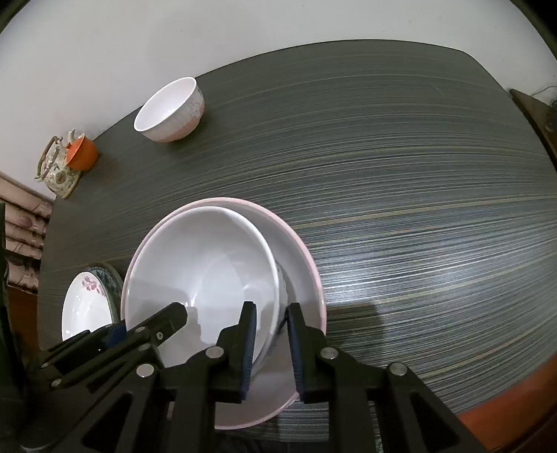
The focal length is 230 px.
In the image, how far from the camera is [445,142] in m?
0.191

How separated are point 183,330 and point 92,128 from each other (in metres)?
0.595

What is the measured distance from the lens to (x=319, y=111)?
0.248 metres

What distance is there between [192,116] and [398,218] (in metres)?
0.262

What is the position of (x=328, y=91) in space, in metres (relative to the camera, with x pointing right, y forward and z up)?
(0.066, 0.259, 0.177)

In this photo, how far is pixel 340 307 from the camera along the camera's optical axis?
16.7 centimetres

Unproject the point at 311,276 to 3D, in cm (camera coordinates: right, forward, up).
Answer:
(1.7, 11.6, -2.6)

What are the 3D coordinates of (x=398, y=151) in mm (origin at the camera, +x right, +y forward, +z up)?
(121, 202, 77)

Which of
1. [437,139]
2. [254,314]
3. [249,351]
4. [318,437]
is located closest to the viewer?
[249,351]

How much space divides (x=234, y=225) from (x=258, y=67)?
1.095 ft

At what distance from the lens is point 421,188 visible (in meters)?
0.182

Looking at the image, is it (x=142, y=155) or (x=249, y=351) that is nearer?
(x=249, y=351)

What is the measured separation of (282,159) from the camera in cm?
23.3

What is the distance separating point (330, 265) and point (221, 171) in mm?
157

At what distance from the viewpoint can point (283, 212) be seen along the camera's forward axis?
21.0 cm

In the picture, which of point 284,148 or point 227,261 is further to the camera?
point 284,148

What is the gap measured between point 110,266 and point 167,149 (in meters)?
0.183

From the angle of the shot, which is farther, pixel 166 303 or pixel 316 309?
pixel 166 303

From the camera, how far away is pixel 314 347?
3.20 inches

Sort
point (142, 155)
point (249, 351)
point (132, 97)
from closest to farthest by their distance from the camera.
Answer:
point (249, 351) → point (142, 155) → point (132, 97)

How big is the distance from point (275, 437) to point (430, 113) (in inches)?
14.84

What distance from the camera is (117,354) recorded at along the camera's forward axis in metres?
0.079

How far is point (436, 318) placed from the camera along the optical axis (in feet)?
0.462
